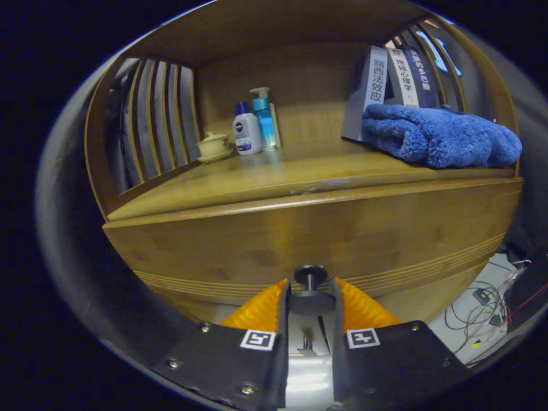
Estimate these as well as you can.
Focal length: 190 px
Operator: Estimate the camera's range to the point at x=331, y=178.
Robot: 0.121m
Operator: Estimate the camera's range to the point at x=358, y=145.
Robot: 0.265m
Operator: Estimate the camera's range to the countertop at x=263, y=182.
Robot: 0.141m
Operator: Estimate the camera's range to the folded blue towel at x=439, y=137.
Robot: 0.088m
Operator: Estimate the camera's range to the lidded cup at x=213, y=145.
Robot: 0.385m
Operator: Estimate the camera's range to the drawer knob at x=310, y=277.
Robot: 0.130m
